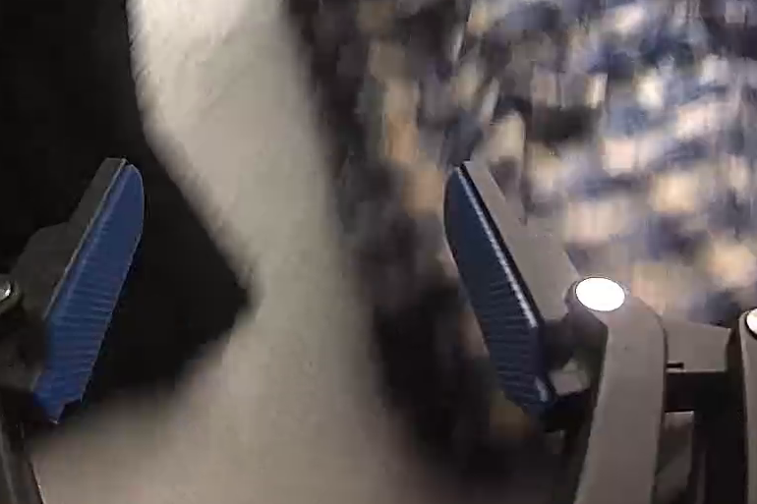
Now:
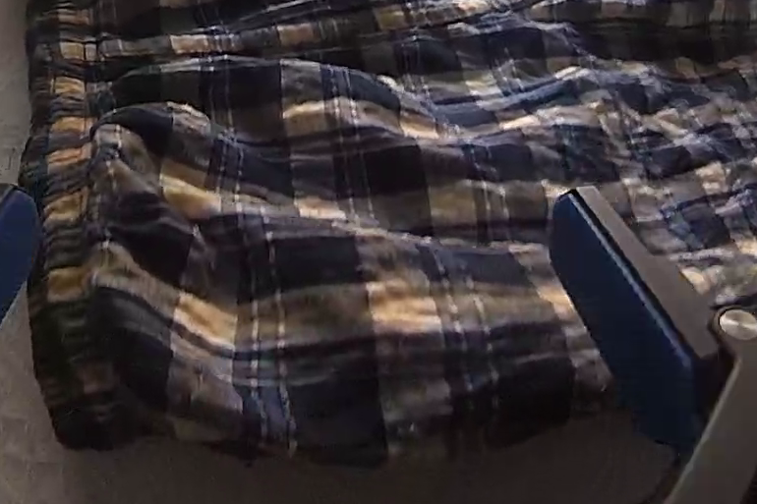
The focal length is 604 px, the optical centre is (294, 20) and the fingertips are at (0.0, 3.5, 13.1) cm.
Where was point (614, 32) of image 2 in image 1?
[732, 36]
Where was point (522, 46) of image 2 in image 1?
[674, 50]
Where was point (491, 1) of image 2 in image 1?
[648, 6]
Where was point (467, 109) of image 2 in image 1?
[646, 108]
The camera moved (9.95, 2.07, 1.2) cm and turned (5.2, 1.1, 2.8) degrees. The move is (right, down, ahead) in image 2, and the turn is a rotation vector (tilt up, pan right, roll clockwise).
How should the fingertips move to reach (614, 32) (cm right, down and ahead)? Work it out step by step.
Same point in image 1: (732, 36)
Lens distortion: too large to triangulate
Depth by eye ~ 30.5 cm
Right of the camera ~ 18.0 cm
Down from the camera ~ 0.7 cm
From the fingertips = (right, down, depth) - fingertips = (18.0, 0.7, 30.5) - (0.0, 3.5, 13.1) = (18.0, -2.8, 17.4) cm
Between the fingers? no
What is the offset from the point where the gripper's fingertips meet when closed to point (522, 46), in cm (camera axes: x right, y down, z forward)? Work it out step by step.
Same point in image 1: (674, 50)
Lens distortion: too large to triangulate
Depth by eye ~ 29.0 cm
Right of the camera ~ 11.5 cm
Down from the camera ~ 1.3 cm
From the fingertips = (right, down, depth) - fingertips = (11.5, 1.3, 29.0) - (0.0, 3.5, 13.1) = (11.5, -2.2, 15.9) cm
Between the fingers? no
